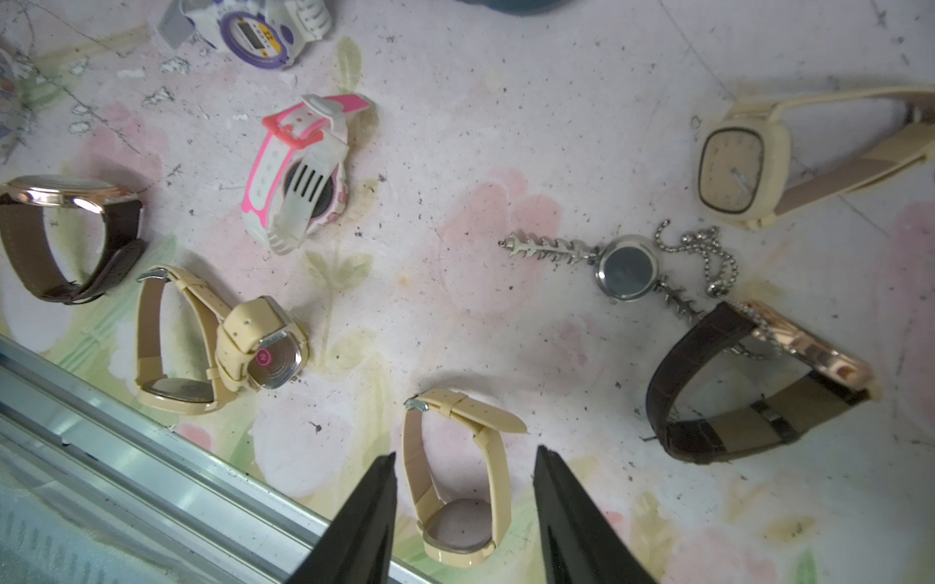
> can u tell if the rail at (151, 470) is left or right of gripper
From what I can see, left.
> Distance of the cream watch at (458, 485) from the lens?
Its depth is about 171 mm.
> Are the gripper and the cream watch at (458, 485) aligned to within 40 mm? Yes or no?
no
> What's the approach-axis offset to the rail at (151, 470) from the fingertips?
69 mm along the approach axis.
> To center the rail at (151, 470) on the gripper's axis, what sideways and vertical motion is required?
Shift 193 mm to the left and 97 mm down.
